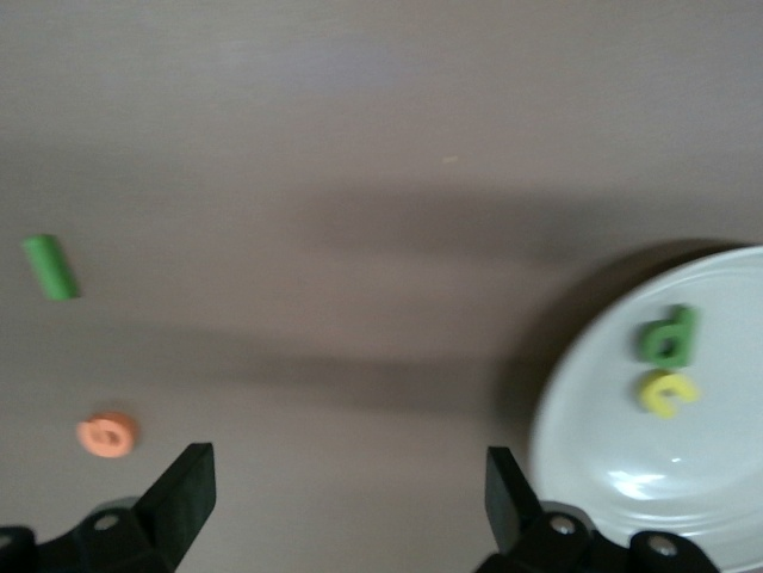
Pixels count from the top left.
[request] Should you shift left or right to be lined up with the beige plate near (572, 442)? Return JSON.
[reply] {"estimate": "right"}
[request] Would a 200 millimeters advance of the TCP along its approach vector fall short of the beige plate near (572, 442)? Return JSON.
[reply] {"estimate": false}
